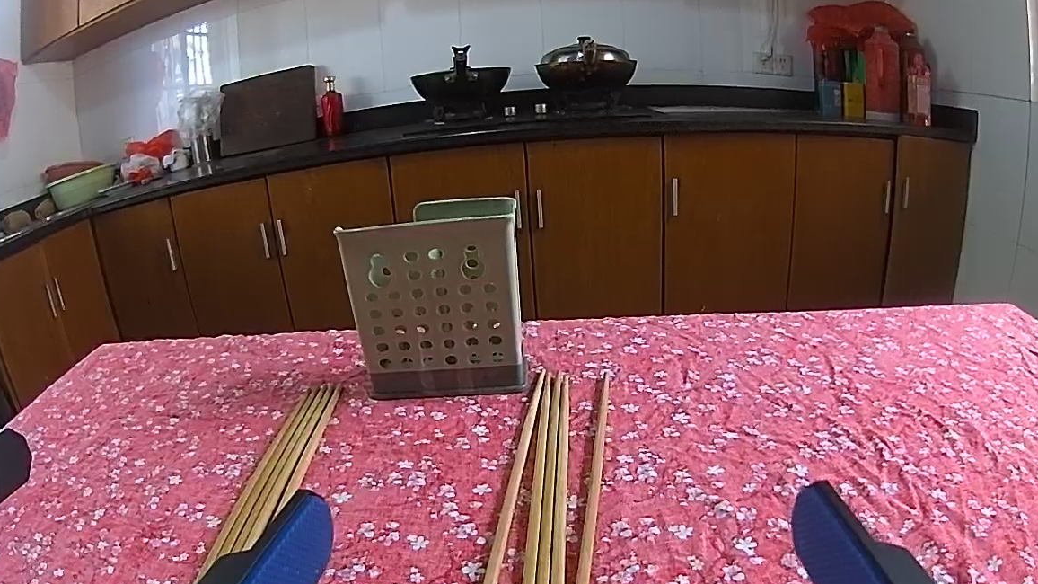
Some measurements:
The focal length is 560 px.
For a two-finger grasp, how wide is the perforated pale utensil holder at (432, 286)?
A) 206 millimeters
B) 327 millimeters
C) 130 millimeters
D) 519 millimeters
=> C)
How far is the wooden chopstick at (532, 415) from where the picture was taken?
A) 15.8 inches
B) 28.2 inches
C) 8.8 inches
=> A)
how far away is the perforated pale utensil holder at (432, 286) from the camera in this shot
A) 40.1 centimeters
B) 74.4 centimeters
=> A)
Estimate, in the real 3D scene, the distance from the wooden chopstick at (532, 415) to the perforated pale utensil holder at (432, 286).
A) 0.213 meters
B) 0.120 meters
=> B)
